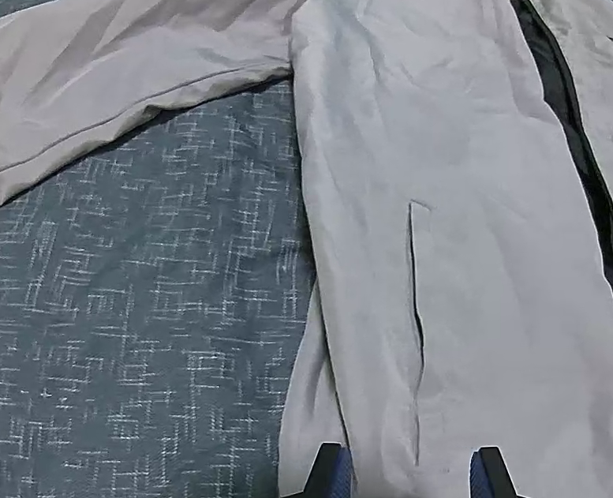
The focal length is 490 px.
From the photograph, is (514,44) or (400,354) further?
(514,44)

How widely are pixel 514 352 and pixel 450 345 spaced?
36 mm

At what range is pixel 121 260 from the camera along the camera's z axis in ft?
0.799

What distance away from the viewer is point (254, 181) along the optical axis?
0.283m

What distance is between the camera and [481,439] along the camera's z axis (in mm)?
197

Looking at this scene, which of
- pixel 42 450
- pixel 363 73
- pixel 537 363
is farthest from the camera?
pixel 363 73

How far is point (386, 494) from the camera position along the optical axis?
0.170 m

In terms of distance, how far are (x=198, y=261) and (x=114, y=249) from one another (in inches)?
1.86

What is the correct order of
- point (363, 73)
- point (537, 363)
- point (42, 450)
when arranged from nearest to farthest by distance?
point (42, 450), point (537, 363), point (363, 73)

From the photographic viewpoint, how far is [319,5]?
0.325 m

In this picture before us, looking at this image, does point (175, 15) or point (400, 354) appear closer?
point (400, 354)

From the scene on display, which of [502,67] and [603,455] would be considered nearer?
[603,455]

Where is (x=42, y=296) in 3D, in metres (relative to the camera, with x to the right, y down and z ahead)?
(-0.139, 0.018, 0.225)

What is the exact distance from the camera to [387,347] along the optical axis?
0.209 m

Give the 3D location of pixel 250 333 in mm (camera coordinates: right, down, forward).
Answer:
(-28, 41, 236)

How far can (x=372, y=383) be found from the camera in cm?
19.8

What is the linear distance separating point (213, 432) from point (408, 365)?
95 mm

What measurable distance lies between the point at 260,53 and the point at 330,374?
0.771 feet

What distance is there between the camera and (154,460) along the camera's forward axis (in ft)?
0.641

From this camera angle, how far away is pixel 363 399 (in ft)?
0.638

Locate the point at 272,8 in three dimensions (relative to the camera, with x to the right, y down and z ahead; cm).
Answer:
(-3.5, -18.8, 34.5)

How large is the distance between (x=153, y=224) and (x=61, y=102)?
0.116 m

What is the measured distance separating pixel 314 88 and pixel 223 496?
221 millimetres
